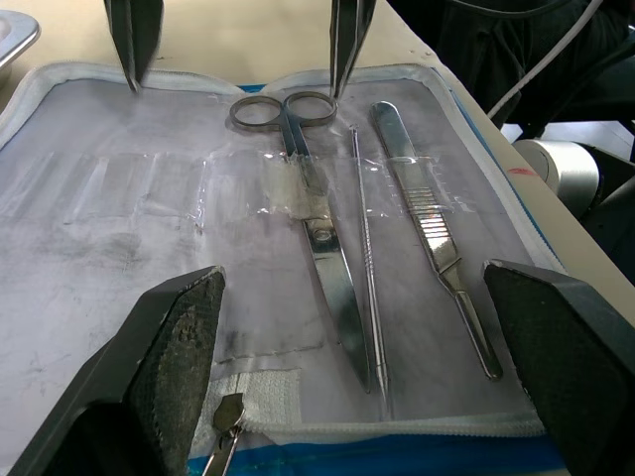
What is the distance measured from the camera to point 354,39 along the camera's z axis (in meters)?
0.139

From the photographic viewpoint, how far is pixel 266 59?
0.205 m

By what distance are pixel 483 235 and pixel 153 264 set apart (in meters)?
0.092

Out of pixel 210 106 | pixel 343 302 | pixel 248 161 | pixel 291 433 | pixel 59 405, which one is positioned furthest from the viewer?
pixel 210 106

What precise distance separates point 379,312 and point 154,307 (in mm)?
51

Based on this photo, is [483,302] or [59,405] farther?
[483,302]

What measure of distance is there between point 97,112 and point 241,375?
0.414ft

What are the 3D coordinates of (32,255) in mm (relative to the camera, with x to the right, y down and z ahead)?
(-77, 5, 103)

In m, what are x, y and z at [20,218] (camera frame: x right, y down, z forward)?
(-0.087, -0.005, 0.112)

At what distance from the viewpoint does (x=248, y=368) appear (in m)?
0.085

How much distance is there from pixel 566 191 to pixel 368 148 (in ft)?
0.750

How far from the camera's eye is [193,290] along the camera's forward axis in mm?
80

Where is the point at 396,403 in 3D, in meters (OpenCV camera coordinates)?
(0.016, 0.035, 0.080)

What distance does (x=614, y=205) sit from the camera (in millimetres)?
265

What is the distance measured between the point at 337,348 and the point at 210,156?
8.2 centimetres

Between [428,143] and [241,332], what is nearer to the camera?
[241,332]

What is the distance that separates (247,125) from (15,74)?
12.6 centimetres

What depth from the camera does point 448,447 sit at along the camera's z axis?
7.6cm

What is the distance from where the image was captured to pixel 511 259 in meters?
0.106

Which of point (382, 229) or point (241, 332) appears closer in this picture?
point (241, 332)

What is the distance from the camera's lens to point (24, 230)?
10.8cm

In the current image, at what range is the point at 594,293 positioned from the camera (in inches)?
2.77

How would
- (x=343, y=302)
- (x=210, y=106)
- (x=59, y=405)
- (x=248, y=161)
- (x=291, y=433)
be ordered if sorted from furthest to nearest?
1. (x=210, y=106)
2. (x=248, y=161)
3. (x=343, y=302)
4. (x=291, y=433)
5. (x=59, y=405)
